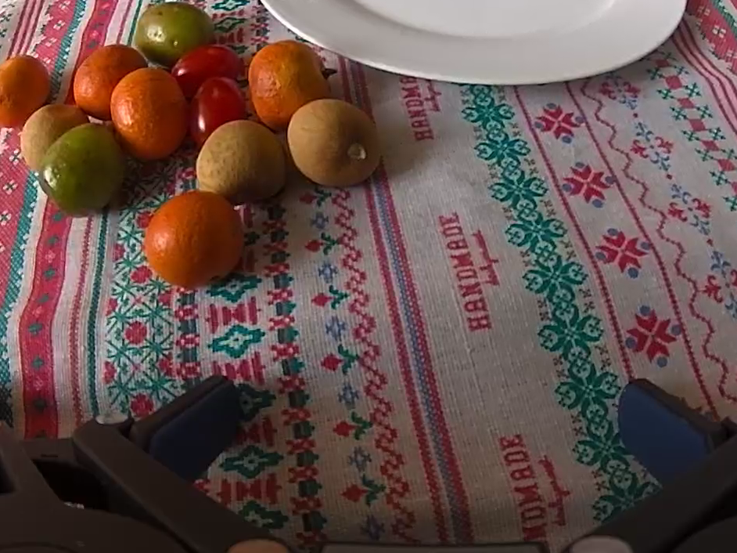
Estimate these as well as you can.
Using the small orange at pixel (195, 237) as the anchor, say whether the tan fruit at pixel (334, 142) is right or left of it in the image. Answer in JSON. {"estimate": "right"}
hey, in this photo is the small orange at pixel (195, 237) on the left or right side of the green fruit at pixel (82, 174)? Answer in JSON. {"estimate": "right"}
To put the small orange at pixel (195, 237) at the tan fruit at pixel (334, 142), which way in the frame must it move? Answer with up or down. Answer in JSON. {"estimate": "up"}
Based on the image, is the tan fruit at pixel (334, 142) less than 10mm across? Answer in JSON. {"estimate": false}
